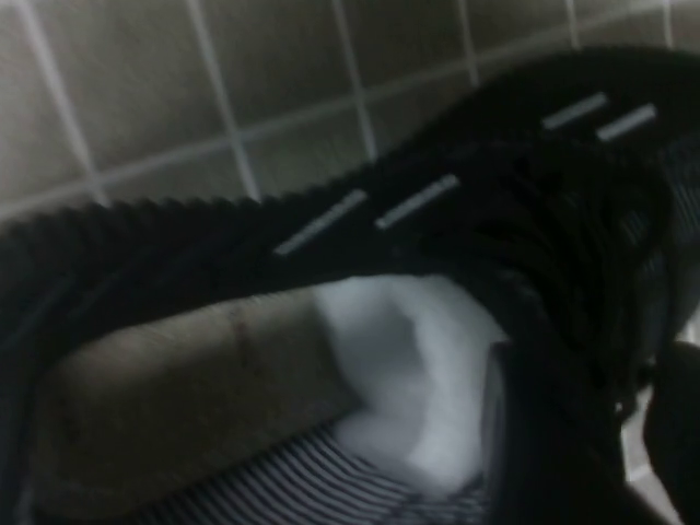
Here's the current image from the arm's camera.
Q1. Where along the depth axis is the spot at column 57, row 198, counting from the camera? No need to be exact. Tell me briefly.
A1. It's roughly 7 inches from the lens.

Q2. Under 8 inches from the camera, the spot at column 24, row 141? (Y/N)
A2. Y

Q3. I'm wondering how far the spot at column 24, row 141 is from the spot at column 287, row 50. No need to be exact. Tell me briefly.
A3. Close to 3 inches.

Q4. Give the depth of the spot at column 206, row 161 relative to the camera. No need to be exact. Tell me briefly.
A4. Around 7 inches.

